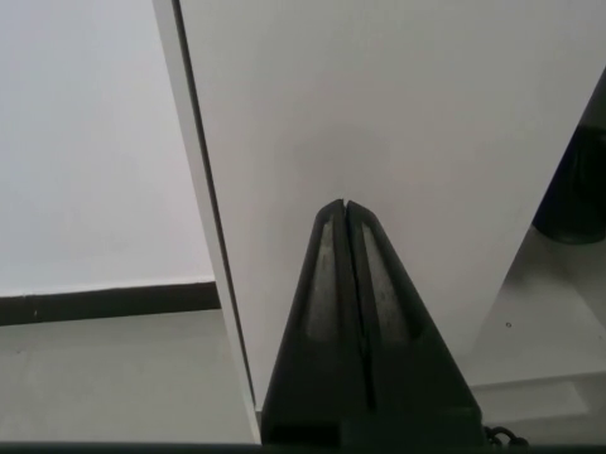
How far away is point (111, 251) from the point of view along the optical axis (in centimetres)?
60.8

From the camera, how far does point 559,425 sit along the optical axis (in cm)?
56.4

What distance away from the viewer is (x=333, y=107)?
213 millimetres

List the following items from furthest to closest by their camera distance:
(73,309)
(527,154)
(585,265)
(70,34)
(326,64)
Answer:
(73,309) > (585,265) > (70,34) > (527,154) > (326,64)

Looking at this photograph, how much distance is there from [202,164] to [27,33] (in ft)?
1.134

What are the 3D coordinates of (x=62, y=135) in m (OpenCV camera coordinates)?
(-0.285, -0.108, 0.493)

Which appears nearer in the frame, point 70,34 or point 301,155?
point 301,155

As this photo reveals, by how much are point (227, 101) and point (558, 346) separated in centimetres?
51.9

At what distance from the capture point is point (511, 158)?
25.0 cm

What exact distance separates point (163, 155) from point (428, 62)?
0.395 metres

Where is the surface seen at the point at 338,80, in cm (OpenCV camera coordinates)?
(1.7, -7.2, 20.3)

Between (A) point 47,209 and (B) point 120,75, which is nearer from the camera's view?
(B) point 120,75

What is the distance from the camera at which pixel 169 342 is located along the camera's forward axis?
65.6cm

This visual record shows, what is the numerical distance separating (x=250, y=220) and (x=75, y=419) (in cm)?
51.3

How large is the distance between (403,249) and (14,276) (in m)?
0.607

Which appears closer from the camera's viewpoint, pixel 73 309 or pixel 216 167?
pixel 216 167

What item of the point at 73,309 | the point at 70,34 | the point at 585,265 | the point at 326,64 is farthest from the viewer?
the point at 73,309

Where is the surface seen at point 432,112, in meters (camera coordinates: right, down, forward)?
(0.070, -0.062, 0.223)

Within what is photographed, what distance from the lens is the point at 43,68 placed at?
0.446 m

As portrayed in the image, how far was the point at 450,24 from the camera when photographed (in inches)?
7.51

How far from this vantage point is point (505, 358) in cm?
50.3

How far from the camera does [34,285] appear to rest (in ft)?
2.088

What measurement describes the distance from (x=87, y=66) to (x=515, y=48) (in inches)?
16.64
